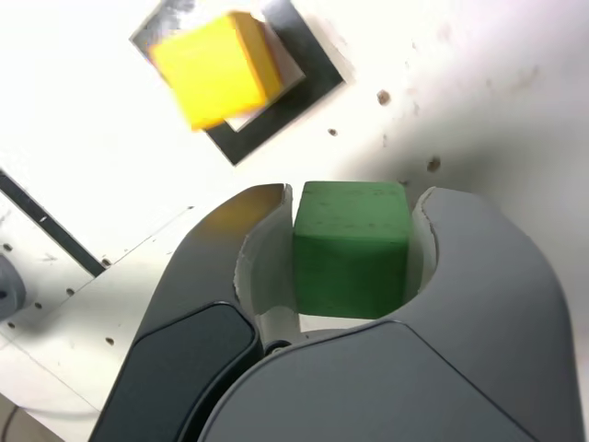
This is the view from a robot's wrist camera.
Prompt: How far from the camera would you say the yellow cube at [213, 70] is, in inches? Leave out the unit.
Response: 6.1

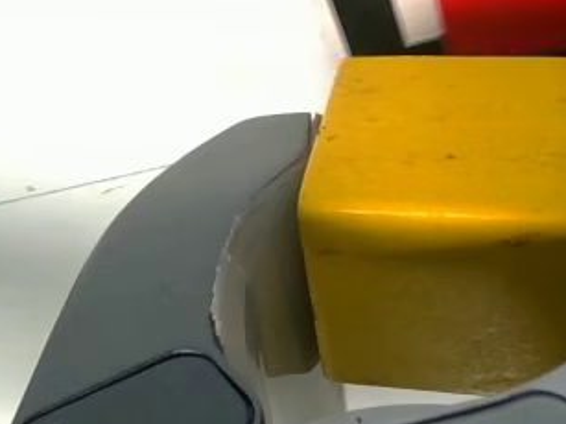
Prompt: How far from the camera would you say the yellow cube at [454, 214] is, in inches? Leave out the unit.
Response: 3.6

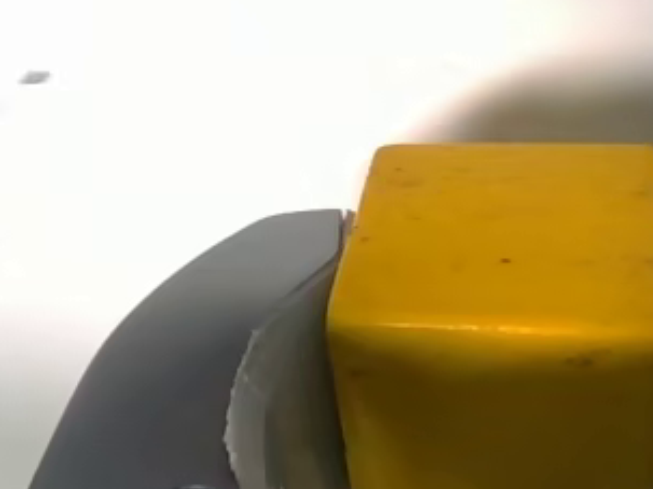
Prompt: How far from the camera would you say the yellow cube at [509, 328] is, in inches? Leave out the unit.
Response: 3.6

